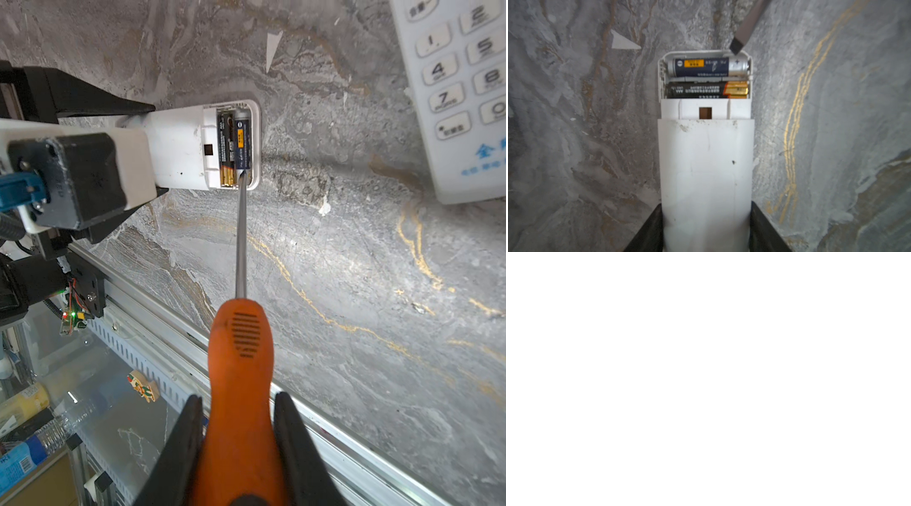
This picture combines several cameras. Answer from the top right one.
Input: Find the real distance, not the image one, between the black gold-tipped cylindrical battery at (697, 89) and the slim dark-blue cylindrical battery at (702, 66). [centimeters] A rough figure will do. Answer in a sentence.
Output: Between the black gold-tipped cylindrical battery at (697, 89) and the slim dark-blue cylindrical battery at (702, 66), the distance is 1 centimeter.
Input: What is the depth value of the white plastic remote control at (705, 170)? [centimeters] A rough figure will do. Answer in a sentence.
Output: Relative to the camera, the white plastic remote control at (705, 170) sits at a depth of 8 centimeters.
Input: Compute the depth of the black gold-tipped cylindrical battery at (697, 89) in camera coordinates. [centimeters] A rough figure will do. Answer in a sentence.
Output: From where the picture was taken, the black gold-tipped cylindrical battery at (697, 89) is about 8 centimeters away.
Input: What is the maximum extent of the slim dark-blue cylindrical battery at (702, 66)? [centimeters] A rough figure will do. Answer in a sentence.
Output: In real life, the slim dark-blue cylindrical battery at (702, 66) is about 4 centimeters long.
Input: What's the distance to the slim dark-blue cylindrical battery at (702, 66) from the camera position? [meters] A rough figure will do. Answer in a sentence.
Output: The range from the camera to the slim dark-blue cylindrical battery at (702, 66) is 0.08 meters.
